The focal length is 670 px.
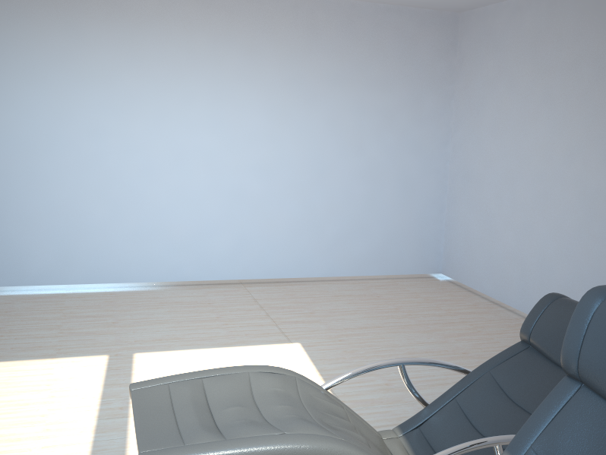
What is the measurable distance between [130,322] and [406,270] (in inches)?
127

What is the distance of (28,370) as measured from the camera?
4469 mm

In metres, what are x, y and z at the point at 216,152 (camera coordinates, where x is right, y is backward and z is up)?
(-0.85, -6.69, 0.74)

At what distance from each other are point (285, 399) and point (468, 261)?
4.95m

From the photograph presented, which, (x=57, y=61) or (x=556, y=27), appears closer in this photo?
(x=556, y=27)

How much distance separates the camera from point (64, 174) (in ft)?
20.7

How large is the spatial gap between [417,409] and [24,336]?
2.95 metres

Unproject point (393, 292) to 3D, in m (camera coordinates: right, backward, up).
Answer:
(0.93, -6.88, -0.66)

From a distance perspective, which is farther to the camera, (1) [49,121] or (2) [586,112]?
(1) [49,121]

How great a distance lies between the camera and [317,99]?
6895mm

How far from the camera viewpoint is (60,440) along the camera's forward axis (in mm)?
3545

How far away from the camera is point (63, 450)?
3.45 meters

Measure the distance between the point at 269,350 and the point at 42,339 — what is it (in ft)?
5.48

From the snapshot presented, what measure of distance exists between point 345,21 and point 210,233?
2.56m

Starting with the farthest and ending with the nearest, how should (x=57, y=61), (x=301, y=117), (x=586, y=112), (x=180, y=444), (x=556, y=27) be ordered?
(x=301, y=117) > (x=57, y=61) > (x=556, y=27) > (x=586, y=112) > (x=180, y=444)

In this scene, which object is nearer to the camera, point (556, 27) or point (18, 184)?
point (556, 27)

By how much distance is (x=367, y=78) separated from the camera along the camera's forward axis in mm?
7011

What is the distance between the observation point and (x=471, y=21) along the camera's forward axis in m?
6.97

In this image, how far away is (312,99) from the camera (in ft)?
22.6

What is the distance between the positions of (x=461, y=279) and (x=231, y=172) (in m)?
2.70

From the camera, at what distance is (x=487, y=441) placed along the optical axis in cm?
223

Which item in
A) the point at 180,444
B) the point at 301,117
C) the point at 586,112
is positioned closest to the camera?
the point at 180,444

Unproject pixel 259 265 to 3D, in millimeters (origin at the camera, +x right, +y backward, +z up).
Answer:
(-449, -7002, -391)
